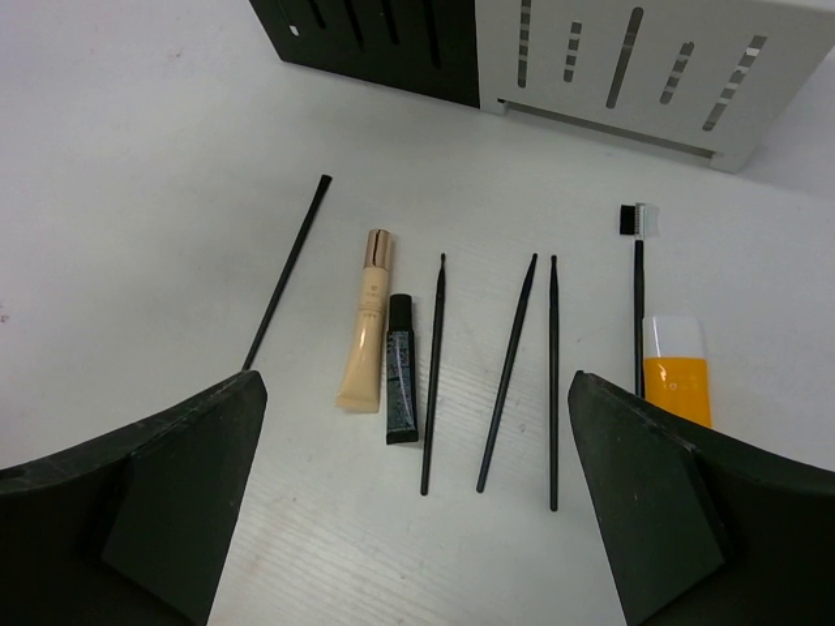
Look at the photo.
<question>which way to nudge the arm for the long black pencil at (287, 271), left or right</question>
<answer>The answer is left.</answer>
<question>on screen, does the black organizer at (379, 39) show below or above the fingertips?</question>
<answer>In the frame, the black organizer at (379, 39) is above the fingertips.</answer>
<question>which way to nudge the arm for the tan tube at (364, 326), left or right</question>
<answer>The answer is left.</answer>
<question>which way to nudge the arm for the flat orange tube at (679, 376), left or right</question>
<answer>The answer is right.</answer>
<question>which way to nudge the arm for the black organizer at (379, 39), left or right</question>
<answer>The answer is left.</answer>
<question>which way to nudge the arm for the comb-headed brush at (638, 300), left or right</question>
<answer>The answer is right.</answer>
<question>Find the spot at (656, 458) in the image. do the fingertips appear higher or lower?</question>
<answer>In the image, the fingertips appear higher than the spot at (656, 458).</answer>
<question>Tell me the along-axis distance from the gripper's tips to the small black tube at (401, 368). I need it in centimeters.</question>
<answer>Looks like 10.5 centimeters.</answer>
